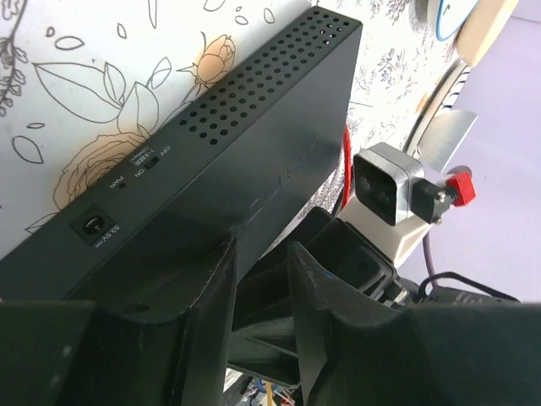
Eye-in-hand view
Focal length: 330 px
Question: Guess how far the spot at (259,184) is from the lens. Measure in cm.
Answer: The camera is 14.5 cm from the spot at (259,184).

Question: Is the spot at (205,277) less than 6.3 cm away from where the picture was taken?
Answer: no

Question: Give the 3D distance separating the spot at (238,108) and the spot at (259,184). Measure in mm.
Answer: Straight line: 38 mm.

